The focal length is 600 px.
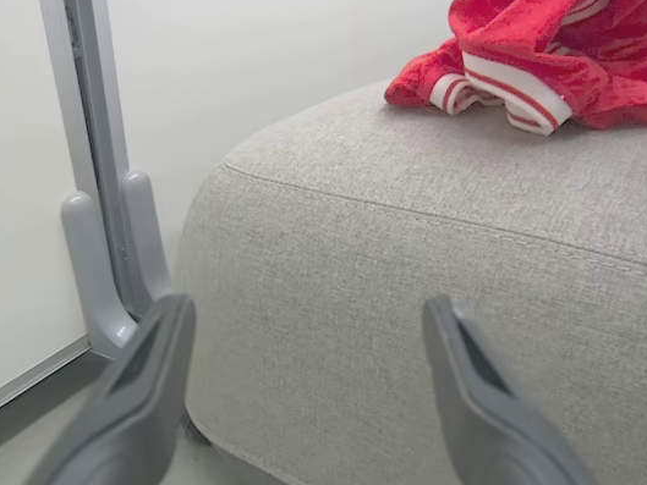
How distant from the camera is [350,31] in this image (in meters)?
1.000

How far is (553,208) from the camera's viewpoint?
0.306m

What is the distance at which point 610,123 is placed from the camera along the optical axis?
359 mm

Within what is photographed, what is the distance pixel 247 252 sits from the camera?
390 mm

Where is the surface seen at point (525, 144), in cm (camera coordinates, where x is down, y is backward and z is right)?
(-5.7, -35.3, 11.9)

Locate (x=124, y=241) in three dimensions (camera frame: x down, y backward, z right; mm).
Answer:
(-1, -700, -232)

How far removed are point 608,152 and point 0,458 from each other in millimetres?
637

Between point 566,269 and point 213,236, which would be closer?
point 566,269

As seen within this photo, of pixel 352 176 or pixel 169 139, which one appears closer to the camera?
pixel 352 176

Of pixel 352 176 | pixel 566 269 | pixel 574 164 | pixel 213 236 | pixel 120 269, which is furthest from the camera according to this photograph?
pixel 120 269

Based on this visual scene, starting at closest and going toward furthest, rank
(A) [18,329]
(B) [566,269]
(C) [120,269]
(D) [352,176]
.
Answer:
1. (B) [566,269]
2. (D) [352,176]
3. (A) [18,329]
4. (C) [120,269]

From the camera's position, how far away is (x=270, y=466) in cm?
44.2

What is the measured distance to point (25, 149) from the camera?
0.566 metres

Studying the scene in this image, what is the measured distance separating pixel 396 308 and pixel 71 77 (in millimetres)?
439

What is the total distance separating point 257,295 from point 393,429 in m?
0.120

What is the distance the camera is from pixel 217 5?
29.10 inches

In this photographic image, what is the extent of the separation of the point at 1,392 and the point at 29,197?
7.89 inches

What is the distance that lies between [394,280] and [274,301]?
0.087 m

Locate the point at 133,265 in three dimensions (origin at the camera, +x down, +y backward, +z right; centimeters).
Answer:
(2.8, -71.1, -22.4)

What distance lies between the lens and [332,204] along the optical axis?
1.187ft

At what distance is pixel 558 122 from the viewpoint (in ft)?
1.147

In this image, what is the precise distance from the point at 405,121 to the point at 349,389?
0.181 m

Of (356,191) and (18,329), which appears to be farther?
(18,329)
